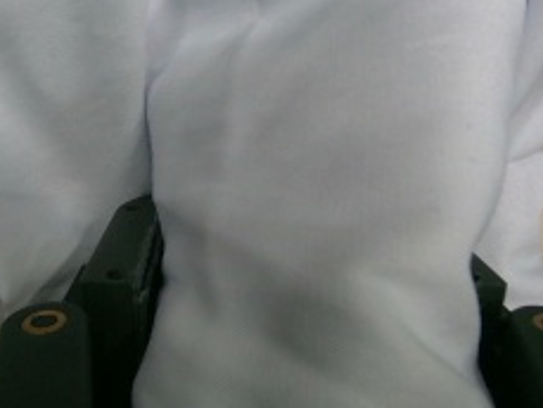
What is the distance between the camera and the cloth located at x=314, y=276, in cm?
The cloth located at x=314, y=276 sits about 6.6 cm away.
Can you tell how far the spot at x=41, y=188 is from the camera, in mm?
That's 84 mm.
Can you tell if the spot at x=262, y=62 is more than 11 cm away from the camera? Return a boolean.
False
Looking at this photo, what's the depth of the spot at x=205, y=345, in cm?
The depth is 6.7 cm.
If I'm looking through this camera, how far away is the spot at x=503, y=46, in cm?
Roughly 7.1 cm.
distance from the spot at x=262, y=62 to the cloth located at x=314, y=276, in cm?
It comes to 3.3 cm.
